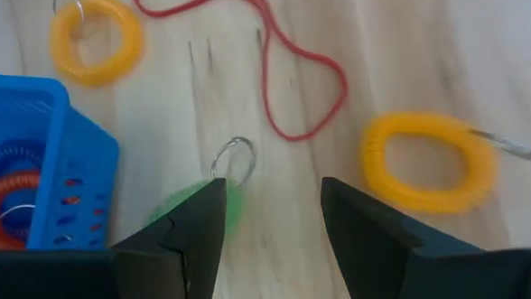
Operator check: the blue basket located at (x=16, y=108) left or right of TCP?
left
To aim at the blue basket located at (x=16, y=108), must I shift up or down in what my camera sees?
up
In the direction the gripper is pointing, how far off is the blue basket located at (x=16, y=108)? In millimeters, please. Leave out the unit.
21
